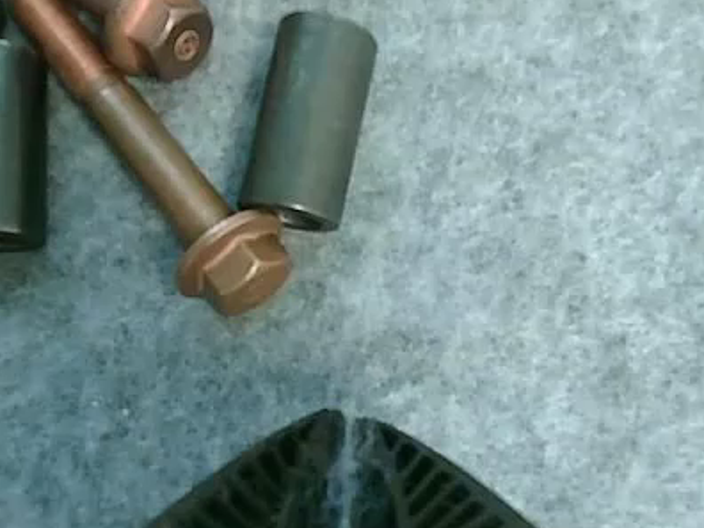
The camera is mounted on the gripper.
Query: What distance is the sleeve @ (310, 118) from the camera at? Round it. Spell it out.
Result: thirteen centimetres
Query: Camera distance of pixel (418, 29)? Round it. Spell it out.
Result: fifteen centimetres
Query: Determine whether pixel (639, 482) is located at a distance greater than 8 centimetres from the camera.
Result: yes
Query: What's the distance from my viewpoint to pixel (34, 226)? Round it. Spell it out.
Result: fourteen centimetres
Query: distance pixel (345, 185) and pixel (639, 482)
Round it. Spell it out.
Result: seven centimetres
